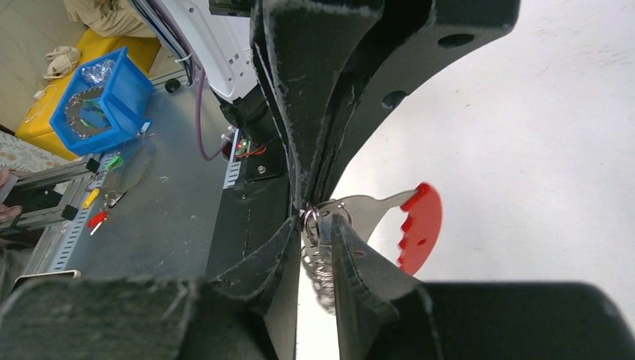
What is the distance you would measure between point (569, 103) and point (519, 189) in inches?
6.04

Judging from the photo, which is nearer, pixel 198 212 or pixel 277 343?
pixel 277 343

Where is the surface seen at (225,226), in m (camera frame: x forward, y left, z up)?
(0.530, 0.153, -0.072)

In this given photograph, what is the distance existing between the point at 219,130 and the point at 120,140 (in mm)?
262

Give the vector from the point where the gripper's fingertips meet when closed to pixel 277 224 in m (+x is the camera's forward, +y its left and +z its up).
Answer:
(0.348, 0.061, -0.046)

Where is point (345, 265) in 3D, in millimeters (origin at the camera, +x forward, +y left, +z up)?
(88, -8, -23)

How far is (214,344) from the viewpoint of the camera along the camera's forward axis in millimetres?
41

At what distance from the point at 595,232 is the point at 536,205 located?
6.0 cm

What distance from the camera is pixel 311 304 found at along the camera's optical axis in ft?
1.357

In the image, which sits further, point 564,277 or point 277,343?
point 564,277

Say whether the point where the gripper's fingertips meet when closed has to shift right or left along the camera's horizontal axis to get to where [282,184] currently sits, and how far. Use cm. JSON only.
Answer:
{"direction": "left", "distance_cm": 5.7}

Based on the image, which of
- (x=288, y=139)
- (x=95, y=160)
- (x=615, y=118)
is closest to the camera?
(x=288, y=139)

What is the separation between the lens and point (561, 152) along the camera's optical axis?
40.5cm

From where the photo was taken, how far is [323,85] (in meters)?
0.091

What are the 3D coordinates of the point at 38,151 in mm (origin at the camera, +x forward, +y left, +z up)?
(2139, 1867, 211)

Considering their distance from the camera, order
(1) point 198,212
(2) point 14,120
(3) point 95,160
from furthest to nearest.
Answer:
1. (2) point 14,120
2. (3) point 95,160
3. (1) point 198,212

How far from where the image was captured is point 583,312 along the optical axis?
0.031m

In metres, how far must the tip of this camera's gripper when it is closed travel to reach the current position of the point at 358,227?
0.031

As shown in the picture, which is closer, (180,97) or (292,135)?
(292,135)

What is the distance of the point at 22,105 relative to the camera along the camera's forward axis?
2.211 meters

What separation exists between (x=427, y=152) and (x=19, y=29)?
119.92 inches

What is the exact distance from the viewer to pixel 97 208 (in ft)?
2.229

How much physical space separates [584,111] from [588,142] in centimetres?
5.1

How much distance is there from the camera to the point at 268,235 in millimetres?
492

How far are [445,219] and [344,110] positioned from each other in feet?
1.138

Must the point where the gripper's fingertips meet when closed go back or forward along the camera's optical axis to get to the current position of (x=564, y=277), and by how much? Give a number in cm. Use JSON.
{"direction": "forward", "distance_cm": 18.6}

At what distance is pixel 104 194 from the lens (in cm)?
69.6
